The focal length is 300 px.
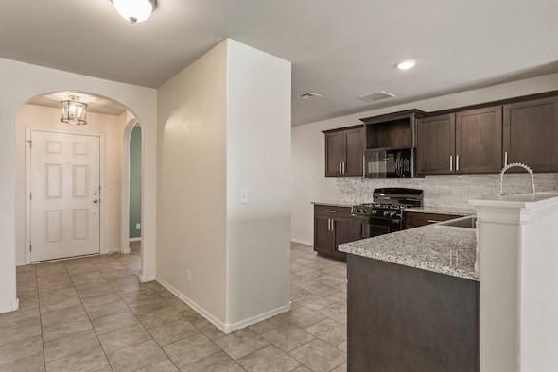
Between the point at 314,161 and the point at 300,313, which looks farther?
the point at 314,161

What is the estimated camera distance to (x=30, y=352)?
2.28 m

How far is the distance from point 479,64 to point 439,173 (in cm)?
142

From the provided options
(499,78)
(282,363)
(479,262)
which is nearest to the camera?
(479,262)

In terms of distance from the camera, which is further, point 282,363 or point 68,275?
point 68,275

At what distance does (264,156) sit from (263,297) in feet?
4.42

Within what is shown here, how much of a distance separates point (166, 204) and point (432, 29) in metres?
3.24

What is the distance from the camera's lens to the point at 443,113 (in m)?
3.98

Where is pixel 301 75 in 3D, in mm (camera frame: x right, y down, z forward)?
(256, -1274, 3457)

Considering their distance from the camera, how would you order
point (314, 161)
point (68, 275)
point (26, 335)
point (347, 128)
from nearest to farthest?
point (26, 335) < point (68, 275) < point (347, 128) < point (314, 161)

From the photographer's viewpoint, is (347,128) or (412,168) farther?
(347,128)

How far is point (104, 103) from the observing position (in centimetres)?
472

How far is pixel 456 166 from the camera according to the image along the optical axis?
3863mm

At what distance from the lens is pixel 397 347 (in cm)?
135

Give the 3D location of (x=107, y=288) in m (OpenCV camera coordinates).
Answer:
(-2.07, 1.24, 3.64)

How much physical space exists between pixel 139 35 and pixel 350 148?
3596 millimetres

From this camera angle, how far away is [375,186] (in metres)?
5.11

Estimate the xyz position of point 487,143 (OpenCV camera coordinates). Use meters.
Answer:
(2.51, -0.52, 3.60)

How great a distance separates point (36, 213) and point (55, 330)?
301cm

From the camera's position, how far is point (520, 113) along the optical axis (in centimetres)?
334

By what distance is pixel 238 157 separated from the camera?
2.66 m

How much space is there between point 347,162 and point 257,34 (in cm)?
313

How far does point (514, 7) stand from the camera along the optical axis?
6.86ft
